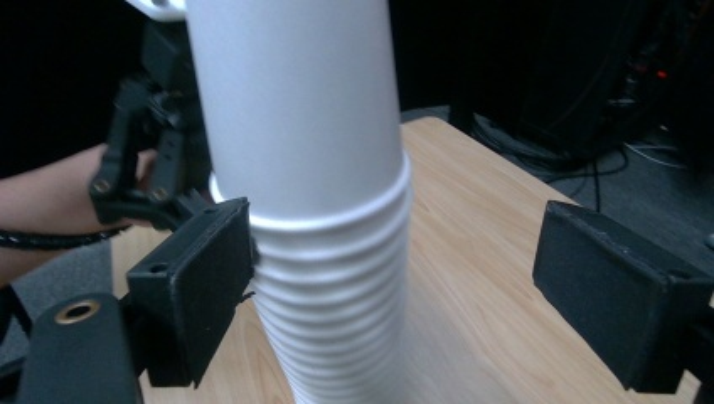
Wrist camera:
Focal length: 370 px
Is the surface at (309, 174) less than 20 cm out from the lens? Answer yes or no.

Yes.

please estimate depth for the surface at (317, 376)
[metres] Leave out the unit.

0.208

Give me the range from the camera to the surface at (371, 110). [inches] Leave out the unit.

5.0

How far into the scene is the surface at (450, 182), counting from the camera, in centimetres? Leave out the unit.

57.3

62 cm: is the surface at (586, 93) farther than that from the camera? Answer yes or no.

Yes.

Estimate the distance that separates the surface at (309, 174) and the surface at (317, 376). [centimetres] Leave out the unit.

13.4

